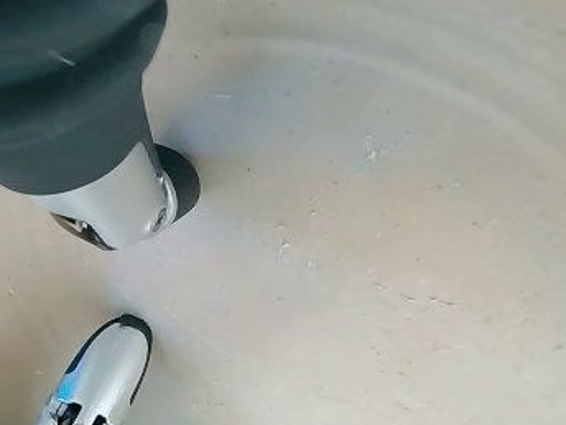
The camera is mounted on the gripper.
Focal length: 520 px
Prompt: What's the distance to pixel <418, 284> from the camera position, in centimeters?
Response: 13.7

Prompt: Of the two, pixel <326, 404> and pixel <206, 89>, which one is farther back?
Response: pixel <326, 404>

Prompt: Determine whether pixel <558, 203> is located at a distance greater than 20 centimetres from the camera. Reply YES or NO.
Response: NO

Prompt: If I'm looking through this camera, how far away is pixel <548, 259>, in centimeters?
Response: 12.5

Prompt: So how far is pixel <326, 404> from pixel <418, 284>, in centimeters?
Response: 5.6

Prompt: Tell me the distance from the viewpoint to pixel <231, 162>. Measure in centimeters.
Response: 12.9

